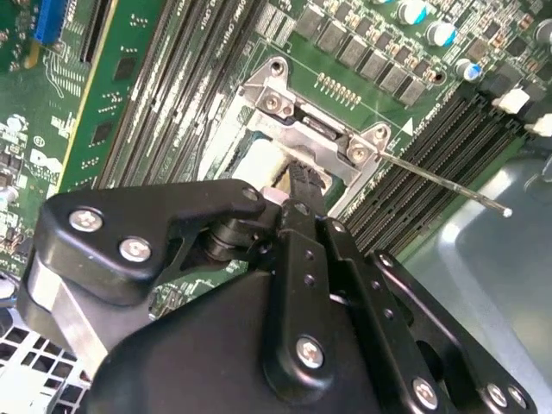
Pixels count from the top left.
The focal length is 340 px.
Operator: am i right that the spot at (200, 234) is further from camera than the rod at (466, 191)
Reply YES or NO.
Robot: NO
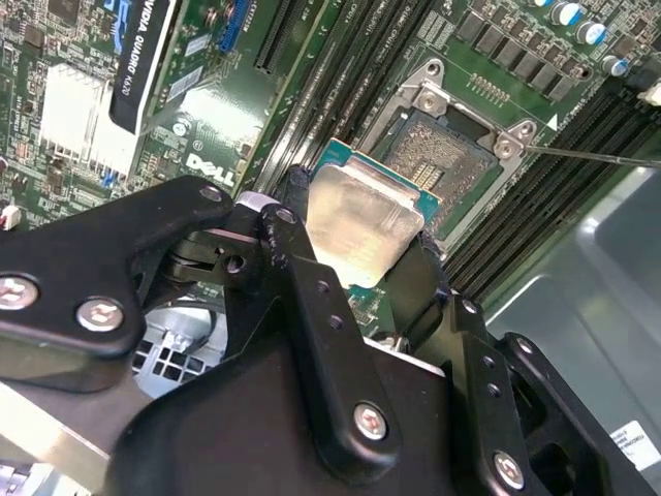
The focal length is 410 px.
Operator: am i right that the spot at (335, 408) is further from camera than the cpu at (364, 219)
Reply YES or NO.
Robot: NO
